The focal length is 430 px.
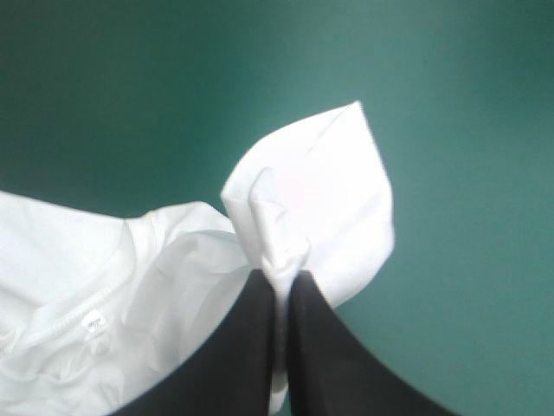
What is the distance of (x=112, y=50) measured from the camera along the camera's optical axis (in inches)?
18.71

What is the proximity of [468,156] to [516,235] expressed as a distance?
8.3cm

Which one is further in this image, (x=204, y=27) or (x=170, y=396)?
(x=204, y=27)

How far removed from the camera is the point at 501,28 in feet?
1.424

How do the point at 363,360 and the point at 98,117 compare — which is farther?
the point at 98,117

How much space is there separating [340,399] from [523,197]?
402 millimetres

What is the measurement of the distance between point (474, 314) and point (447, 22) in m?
0.287

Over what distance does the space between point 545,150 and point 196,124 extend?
34.0cm

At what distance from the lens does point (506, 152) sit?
410mm

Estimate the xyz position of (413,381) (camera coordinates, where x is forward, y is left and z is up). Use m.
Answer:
(0.367, -0.117, -0.165)

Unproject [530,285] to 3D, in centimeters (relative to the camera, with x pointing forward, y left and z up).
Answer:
(37.9, -22.3, -8.6)

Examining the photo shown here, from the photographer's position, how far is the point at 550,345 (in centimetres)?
36.5

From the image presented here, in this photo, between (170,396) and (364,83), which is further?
(364,83)

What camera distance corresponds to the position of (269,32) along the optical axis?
46.3 cm

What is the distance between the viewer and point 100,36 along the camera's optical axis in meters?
0.481

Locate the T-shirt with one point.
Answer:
(321,198)

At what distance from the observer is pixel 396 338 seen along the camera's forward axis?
377 millimetres

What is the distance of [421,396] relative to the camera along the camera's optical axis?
6.5 centimetres
